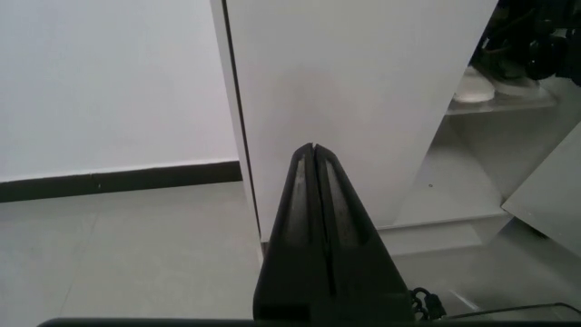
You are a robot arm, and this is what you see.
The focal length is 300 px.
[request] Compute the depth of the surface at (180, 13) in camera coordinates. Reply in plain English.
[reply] The surface at (180, 13) lies at roughly 41.5 centimeters from the camera.
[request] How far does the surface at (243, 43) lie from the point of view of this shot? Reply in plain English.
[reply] The distance from the camera to the surface at (243, 43) comes out to 22.0 centimeters.
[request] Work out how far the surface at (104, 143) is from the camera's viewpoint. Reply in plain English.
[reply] The range from the camera to the surface at (104, 143) is 55.5 centimeters.
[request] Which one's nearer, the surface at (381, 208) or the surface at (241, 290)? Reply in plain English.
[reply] Of the two, the surface at (381, 208) and the surface at (241, 290), the one nearest the camera is the surface at (381, 208).
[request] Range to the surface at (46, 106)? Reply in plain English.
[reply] The range from the camera to the surface at (46, 106) is 49.2 centimeters.
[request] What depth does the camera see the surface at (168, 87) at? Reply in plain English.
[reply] The range from the camera to the surface at (168, 87) is 49.2 centimeters.
